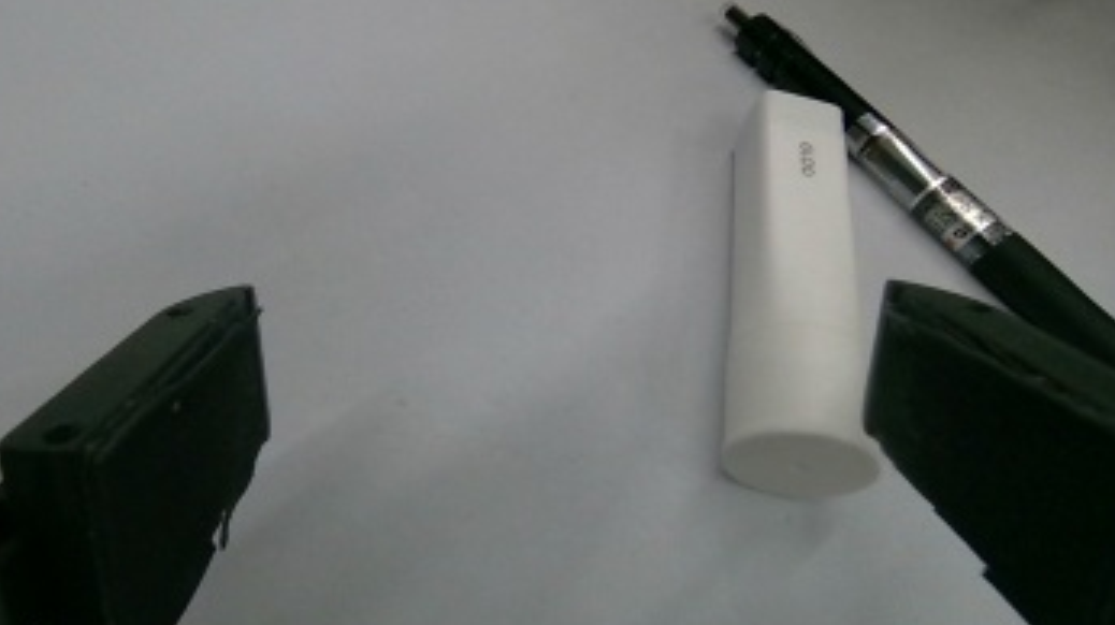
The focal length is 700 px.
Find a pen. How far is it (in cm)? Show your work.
Pixel: (1023, 278)
Endpoints: (926, 226), (963, 185)
Span in pixels = sqrt((963 - 926)^2 + (226 - 185)^2) = 55 px
Actual span: about 1.2 cm
Distance = focal length * actual span / span in pixels = 700 * 1.2 / 55 = 15.3 cm
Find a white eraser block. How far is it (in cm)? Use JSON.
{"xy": [797, 452], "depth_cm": 11.4}
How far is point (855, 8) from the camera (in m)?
0.223
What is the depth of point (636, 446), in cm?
12.9
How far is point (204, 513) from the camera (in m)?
0.072
